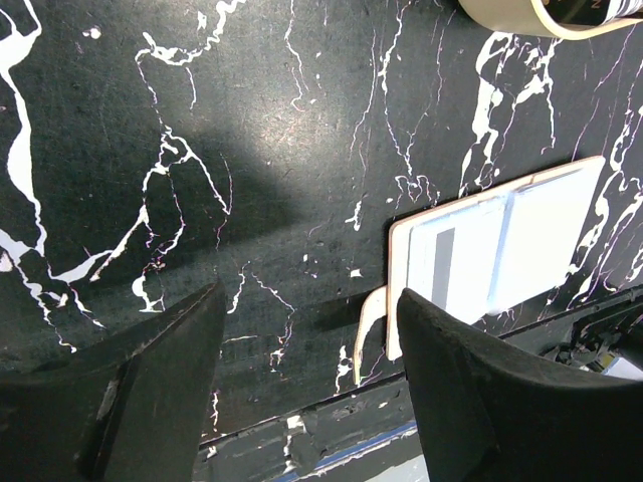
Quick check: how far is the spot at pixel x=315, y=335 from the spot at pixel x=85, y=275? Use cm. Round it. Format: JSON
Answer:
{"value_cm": 12}
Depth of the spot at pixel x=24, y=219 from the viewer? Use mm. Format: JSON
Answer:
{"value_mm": 131}
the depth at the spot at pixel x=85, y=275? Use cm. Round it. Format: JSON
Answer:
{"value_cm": 15}
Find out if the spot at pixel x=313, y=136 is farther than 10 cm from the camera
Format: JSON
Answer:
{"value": true}
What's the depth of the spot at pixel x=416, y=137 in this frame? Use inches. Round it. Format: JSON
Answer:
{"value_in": 7}
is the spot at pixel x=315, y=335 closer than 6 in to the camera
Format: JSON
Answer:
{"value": false}
